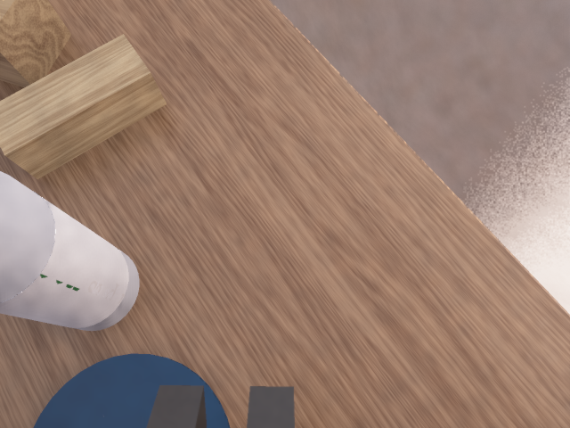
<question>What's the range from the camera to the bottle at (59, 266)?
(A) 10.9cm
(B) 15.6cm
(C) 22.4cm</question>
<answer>B</answer>
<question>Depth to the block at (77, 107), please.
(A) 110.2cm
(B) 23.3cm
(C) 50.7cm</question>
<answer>B</answer>
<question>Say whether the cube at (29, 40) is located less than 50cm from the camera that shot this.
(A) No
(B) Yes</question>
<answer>B</answer>
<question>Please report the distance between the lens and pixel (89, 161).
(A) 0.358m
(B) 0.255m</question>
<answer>B</answer>
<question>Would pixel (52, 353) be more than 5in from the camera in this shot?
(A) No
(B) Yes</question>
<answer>B</answer>
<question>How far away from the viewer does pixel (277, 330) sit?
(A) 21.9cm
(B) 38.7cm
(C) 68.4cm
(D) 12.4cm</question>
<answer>A</answer>
